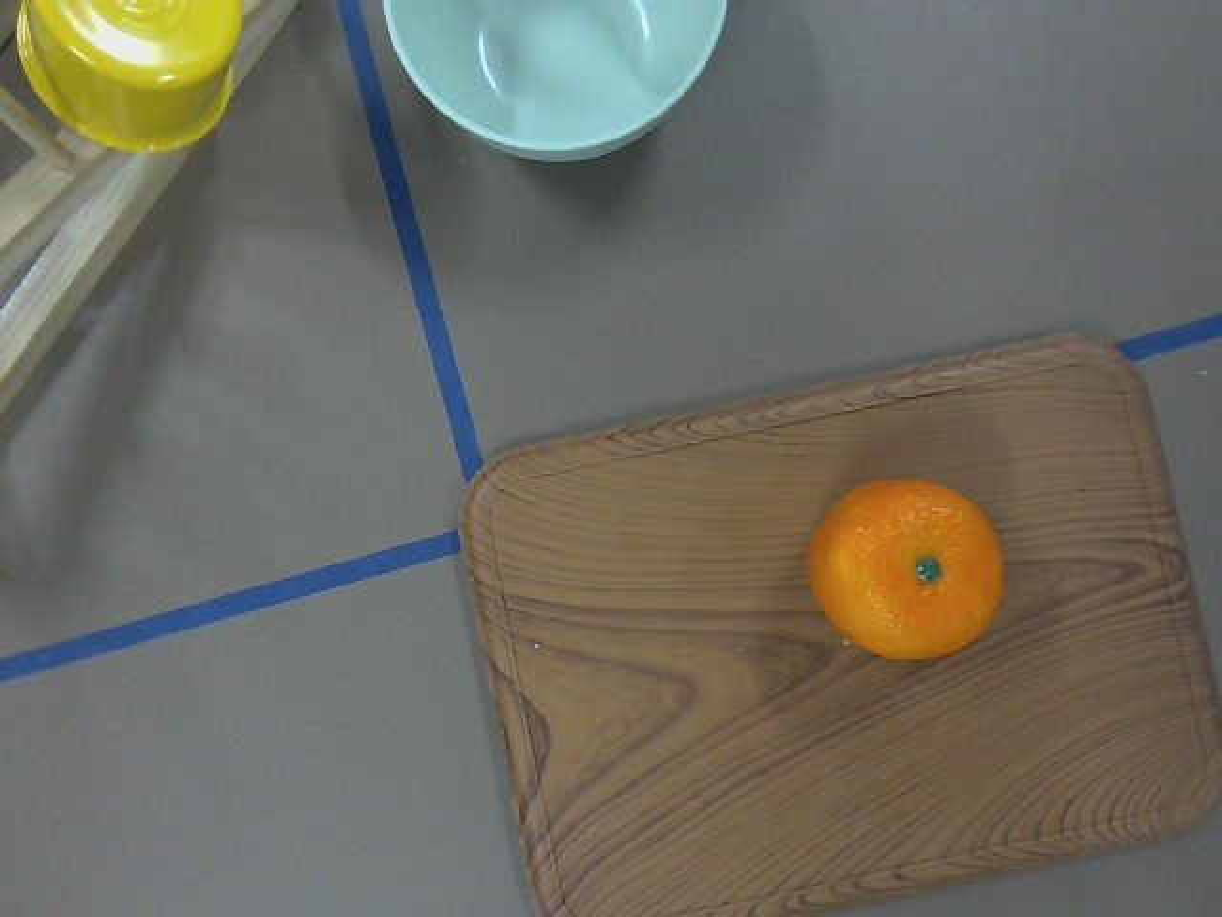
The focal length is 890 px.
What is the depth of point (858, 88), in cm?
40.0
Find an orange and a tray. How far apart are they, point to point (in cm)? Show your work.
Orange: pixel (905, 568), depth: about 32.3 cm
Tray: pixel (718, 759), depth: about 36.7 cm
Gap in the image plane: about 10.5 cm
Depth gap = 36.7 - 32.3 = 4.4 cm
Distance = sqrt(gap in the image plane^2 + depth gap^2) = sqrt(10.5^2 + 4.4^2) = 11.4 cm
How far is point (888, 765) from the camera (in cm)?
36.7
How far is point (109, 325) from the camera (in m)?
0.394
